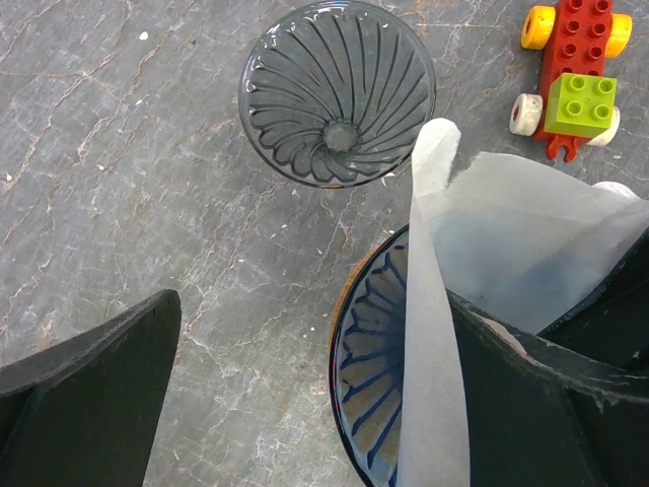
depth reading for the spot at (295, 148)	26.9 cm
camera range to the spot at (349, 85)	29.1 cm
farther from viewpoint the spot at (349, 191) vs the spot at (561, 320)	the spot at (349, 191)
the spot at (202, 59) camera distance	34.1 cm
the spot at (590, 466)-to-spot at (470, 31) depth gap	26.2 cm
